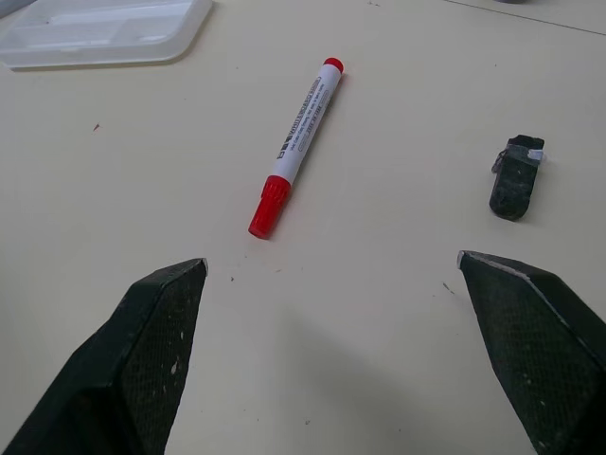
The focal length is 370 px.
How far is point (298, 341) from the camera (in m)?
0.150
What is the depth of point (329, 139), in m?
0.217
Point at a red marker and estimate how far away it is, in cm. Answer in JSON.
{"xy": [295, 144], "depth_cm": 20.2}
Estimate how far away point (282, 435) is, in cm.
12.6
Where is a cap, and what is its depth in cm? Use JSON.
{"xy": [513, 176], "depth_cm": 16.5}
